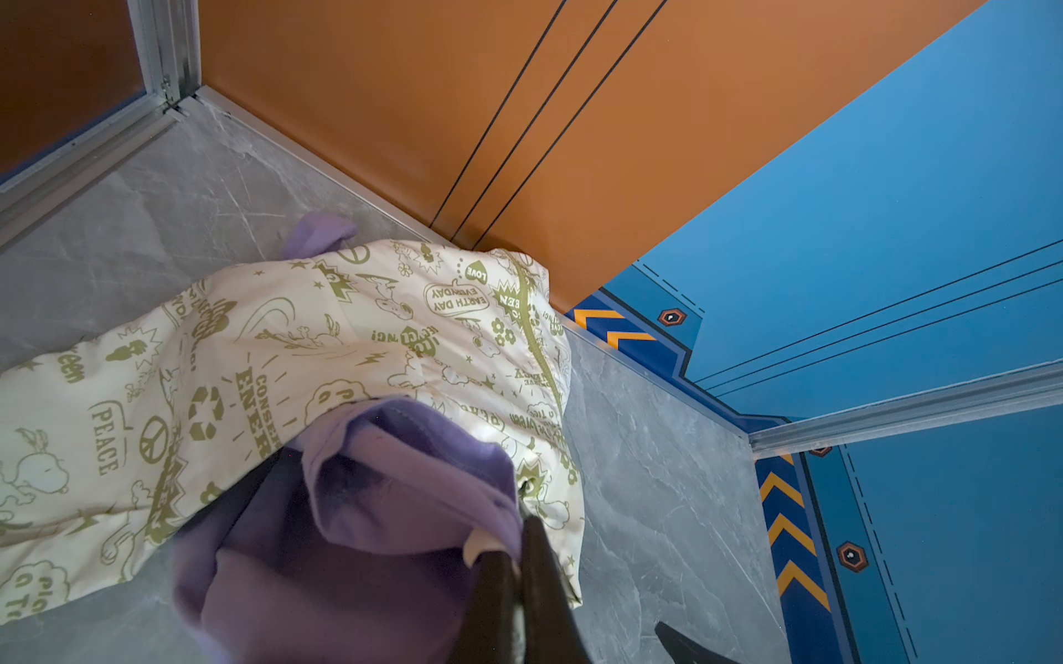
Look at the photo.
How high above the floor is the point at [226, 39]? Around 5.4 centimeters
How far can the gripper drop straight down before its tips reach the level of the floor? Around 33.1 centimeters
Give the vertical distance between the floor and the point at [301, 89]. Around 5.7 centimeters
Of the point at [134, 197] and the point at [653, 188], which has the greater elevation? The point at [653, 188]
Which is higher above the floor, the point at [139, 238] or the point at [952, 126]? The point at [952, 126]
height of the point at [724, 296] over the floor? Around 19.6 centimeters
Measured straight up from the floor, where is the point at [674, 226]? Around 22.6 centimeters
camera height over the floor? Around 42.0 centimeters
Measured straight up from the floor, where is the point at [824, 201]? Around 36.1 centimeters
